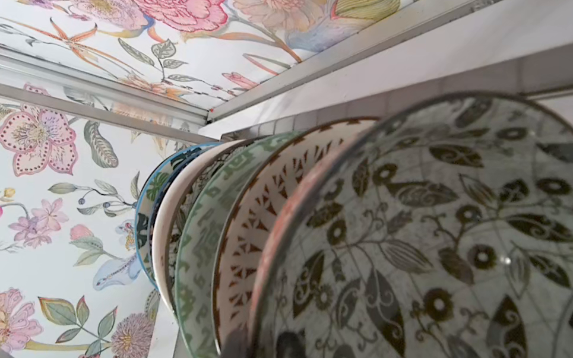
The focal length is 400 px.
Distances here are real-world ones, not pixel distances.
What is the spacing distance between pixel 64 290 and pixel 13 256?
11.2cm

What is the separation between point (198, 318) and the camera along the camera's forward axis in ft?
0.545

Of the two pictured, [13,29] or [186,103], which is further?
[186,103]

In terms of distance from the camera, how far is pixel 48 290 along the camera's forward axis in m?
0.775

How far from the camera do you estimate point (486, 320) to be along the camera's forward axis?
0.499 feet

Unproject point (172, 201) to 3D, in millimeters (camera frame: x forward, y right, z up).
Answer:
(232, -68, -11)

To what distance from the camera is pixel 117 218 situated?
82.5 centimetres

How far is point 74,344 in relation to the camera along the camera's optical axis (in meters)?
0.800

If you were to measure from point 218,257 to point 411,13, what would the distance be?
0.262m

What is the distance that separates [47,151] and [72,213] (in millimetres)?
125

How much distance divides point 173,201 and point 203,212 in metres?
0.069

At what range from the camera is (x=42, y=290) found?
76.9cm

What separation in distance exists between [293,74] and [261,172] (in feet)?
1.255

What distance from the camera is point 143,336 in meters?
0.859

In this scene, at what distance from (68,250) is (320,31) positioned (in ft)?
2.180

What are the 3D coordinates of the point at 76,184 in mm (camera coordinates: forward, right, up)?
(786, -429, -7)

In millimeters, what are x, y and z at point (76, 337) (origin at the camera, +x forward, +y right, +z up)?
(801, -417, -288)

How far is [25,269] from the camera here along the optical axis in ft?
2.474

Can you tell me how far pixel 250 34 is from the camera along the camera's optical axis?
453 millimetres
